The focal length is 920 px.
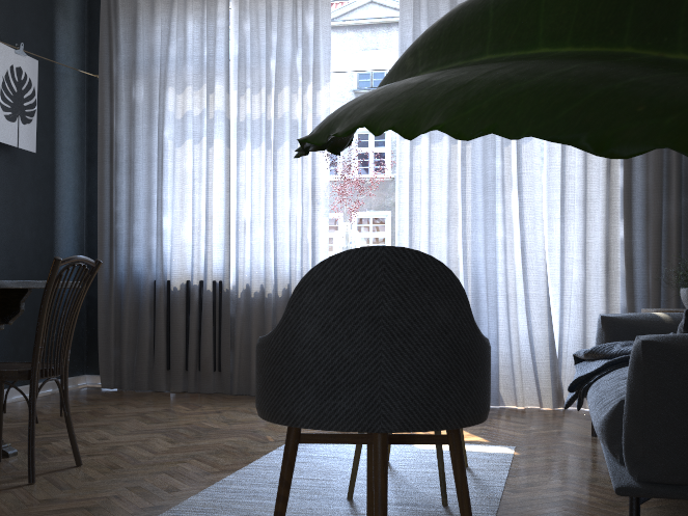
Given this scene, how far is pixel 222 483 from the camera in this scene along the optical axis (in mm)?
3249

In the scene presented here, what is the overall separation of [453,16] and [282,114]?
5639mm

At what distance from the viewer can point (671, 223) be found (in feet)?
17.5

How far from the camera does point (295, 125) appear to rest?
5.85m

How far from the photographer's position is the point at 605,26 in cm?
28

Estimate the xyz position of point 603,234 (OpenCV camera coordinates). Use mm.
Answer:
(1521, -138, 5450)

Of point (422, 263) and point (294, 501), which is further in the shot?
point (294, 501)

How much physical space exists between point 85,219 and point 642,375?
4874mm

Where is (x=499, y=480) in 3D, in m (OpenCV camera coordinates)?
(0.57, 0.82, 3.37)

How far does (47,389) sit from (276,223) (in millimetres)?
1829

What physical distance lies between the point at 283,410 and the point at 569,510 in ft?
3.76

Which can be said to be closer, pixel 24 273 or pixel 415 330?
pixel 415 330

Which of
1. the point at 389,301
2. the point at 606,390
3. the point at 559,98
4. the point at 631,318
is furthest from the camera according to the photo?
the point at 631,318

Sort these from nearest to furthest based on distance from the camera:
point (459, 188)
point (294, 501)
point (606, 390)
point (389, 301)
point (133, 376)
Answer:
point (389, 301) → point (294, 501) → point (606, 390) → point (459, 188) → point (133, 376)

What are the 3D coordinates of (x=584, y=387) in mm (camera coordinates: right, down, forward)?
(956, 516, 3666)

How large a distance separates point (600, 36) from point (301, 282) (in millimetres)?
2012

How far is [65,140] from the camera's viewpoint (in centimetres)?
617

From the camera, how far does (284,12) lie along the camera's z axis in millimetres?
5934

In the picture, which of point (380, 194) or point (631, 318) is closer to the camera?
point (631, 318)

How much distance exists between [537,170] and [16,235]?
3.17 metres

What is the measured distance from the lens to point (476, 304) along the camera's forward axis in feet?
18.2

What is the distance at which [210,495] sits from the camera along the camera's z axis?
3054 millimetres

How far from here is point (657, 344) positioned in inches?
89.2
